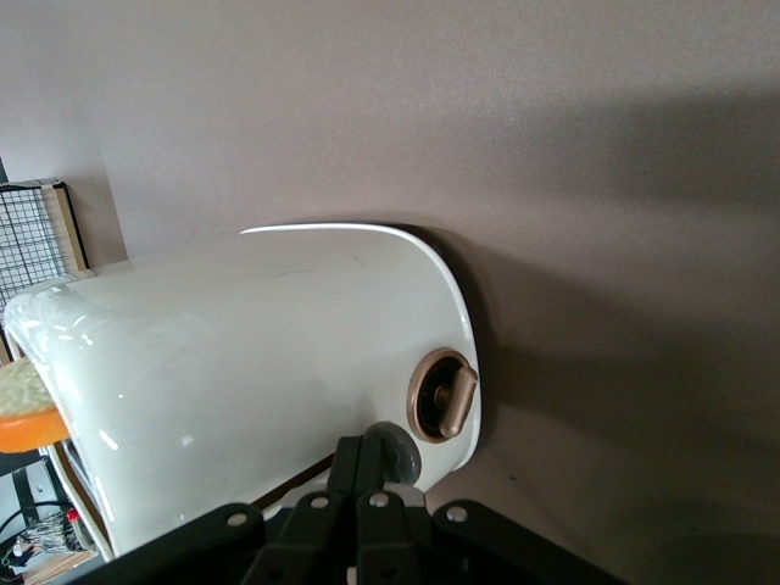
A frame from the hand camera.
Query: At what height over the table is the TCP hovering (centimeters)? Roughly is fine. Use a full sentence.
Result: To bring its tips level with the table, the hand must descend 9 centimeters.
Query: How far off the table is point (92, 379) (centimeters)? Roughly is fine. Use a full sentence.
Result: Relative to the table, the height of point (92, 379) is 15 centimeters.
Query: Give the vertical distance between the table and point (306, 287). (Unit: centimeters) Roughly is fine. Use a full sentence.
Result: Point (306, 287) is 8 centimeters above the table.
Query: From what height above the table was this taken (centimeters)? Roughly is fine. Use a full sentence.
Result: The lens's height over the table is 18 centimeters.
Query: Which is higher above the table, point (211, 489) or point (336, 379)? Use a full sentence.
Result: The one that's higher is point (211, 489).
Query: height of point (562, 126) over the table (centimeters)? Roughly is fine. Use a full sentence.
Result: Relative to the table, the height of point (562, 126) is 0 centimeters.
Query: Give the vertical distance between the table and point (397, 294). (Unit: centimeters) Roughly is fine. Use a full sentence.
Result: Relative to the table, the height of point (397, 294) is 5 centimeters.
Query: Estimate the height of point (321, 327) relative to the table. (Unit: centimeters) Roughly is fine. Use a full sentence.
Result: Point (321, 327) is 9 centimeters above the table.
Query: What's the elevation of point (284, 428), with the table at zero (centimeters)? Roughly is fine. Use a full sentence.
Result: Point (284, 428) is 11 centimeters above the table.
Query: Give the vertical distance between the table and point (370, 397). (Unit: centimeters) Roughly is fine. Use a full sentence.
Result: Relative to the table, the height of point (370, 397) is 8 centimeters.
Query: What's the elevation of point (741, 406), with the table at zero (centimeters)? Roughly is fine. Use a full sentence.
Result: Point (741, 406) is 0 centimeters above the table.
